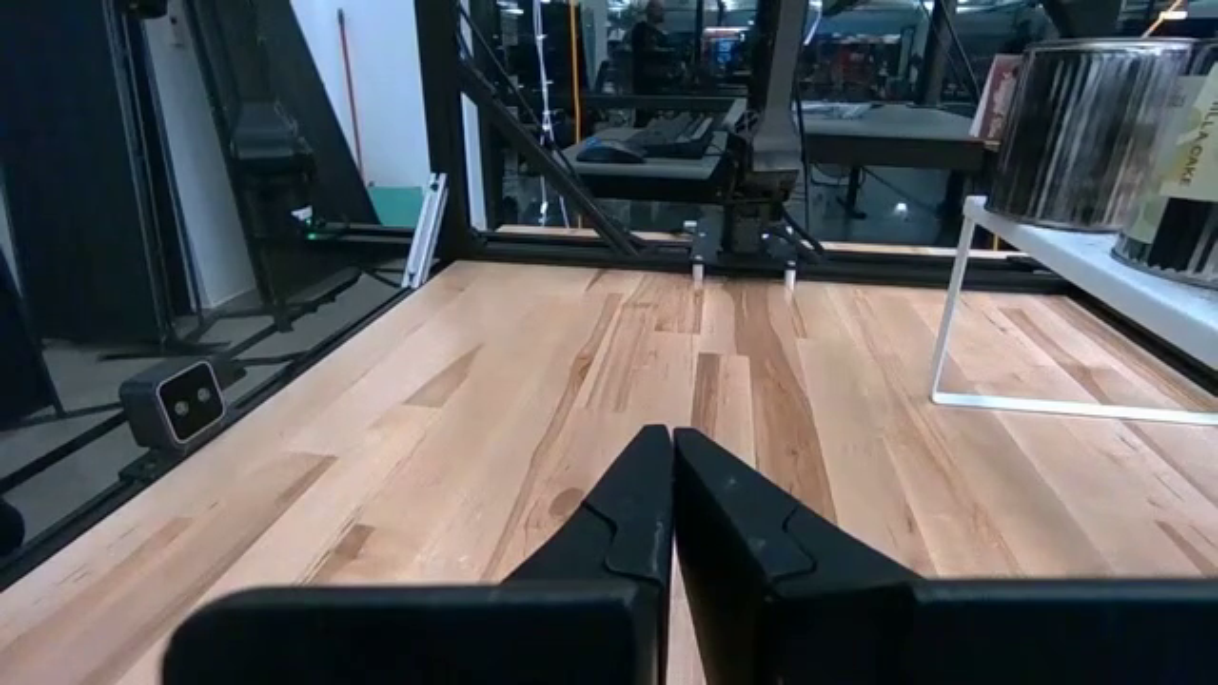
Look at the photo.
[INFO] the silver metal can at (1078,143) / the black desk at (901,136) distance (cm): 74.0
